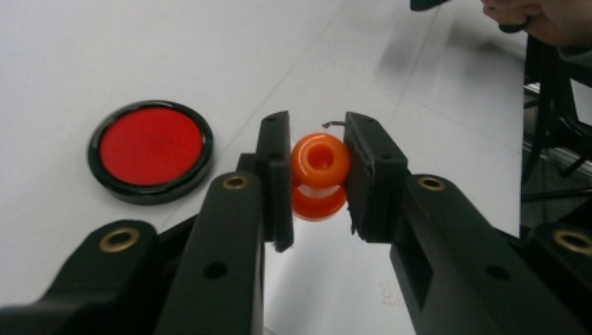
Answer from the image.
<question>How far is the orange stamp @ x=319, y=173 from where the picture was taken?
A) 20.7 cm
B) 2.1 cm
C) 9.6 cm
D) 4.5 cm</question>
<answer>C</answer>
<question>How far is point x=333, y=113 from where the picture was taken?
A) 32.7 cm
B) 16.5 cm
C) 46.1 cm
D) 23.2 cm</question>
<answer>D</answer>
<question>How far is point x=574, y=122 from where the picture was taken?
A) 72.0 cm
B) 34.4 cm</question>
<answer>A</answer>
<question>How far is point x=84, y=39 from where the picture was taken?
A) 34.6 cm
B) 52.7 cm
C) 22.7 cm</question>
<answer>C</answer>
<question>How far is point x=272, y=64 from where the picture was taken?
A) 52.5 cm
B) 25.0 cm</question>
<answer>B</answer>
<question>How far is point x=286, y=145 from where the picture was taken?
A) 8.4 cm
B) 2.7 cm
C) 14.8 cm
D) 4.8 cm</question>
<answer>A</answer>
